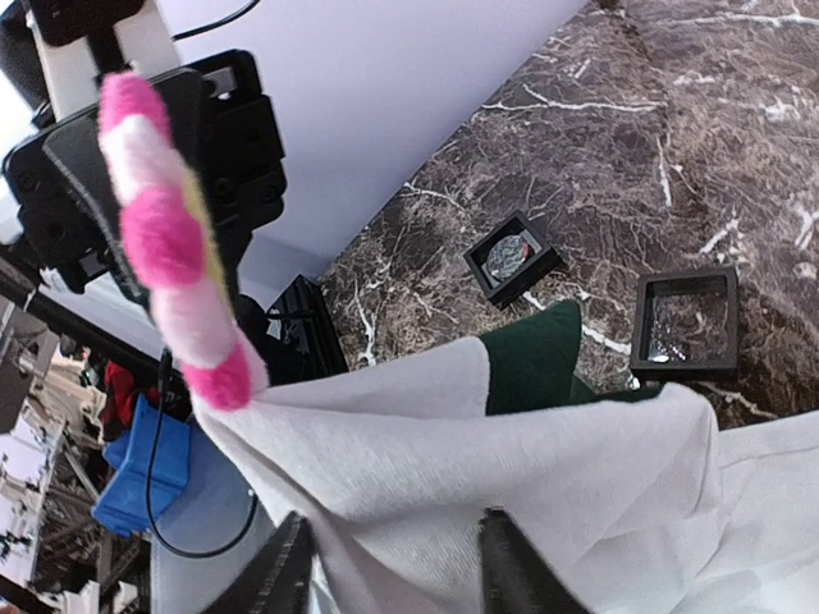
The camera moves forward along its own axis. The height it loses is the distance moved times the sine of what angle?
36 degrees.
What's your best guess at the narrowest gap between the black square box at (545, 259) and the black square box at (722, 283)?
3.4 inches.
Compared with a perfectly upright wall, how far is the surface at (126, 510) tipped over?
1 degree.
